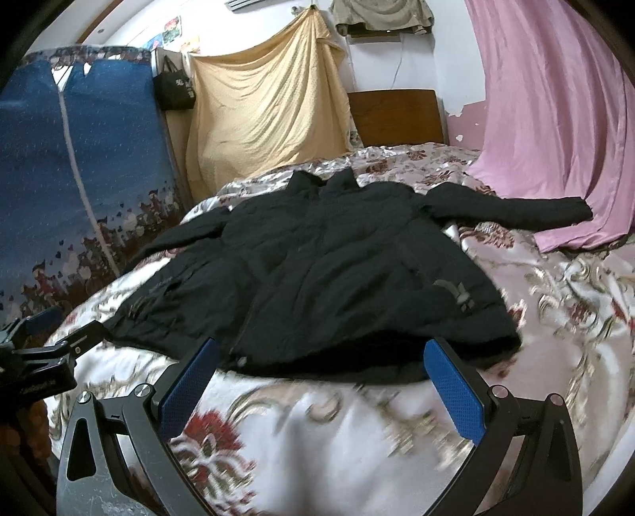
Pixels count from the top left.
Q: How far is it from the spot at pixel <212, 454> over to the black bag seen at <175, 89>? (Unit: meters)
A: Straight line: 1.777 m.
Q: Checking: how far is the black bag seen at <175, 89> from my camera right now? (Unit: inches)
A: Depth: 40.8 in.
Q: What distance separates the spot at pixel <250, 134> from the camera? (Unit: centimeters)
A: I'd estimate 134.6 cm.
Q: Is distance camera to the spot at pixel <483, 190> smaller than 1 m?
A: yep
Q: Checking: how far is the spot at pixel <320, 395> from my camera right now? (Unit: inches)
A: Looks like 5.3 in.
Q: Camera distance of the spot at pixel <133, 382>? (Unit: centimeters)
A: It's 14.4 cm away.
